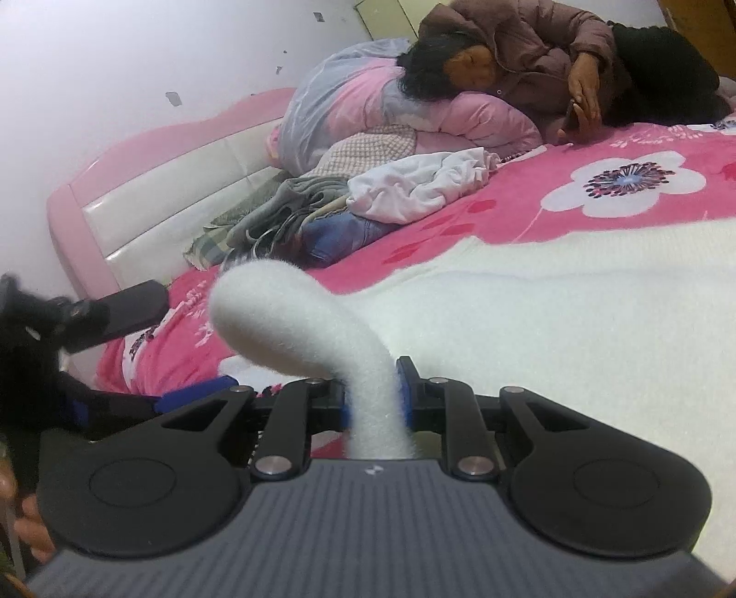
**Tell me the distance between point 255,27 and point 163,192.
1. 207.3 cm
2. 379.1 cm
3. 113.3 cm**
3

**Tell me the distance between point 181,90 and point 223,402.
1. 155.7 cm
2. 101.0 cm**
1

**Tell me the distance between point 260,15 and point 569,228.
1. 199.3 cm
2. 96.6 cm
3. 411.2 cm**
1

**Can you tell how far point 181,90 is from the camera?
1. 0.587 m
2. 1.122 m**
2

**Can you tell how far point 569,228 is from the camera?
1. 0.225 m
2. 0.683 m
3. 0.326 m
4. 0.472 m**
3

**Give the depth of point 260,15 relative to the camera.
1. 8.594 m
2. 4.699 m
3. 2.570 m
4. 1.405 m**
4

